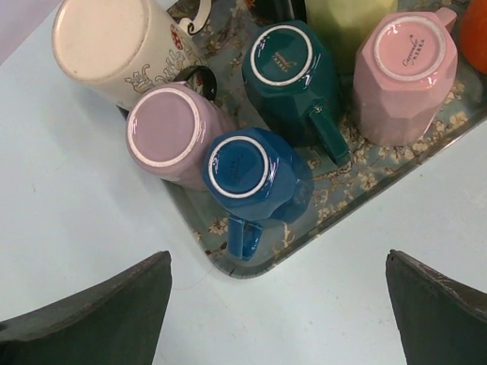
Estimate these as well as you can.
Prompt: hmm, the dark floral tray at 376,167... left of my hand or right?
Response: Right

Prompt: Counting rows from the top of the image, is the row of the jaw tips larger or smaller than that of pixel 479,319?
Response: Smaller

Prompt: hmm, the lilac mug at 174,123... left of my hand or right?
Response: Left

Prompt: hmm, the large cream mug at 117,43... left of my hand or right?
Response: Left

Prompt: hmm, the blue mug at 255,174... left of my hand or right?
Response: Left

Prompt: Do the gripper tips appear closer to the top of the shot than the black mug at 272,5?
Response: No

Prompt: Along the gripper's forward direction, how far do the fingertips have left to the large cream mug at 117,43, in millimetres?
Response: 227 mm

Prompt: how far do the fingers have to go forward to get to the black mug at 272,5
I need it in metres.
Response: 0.285 m

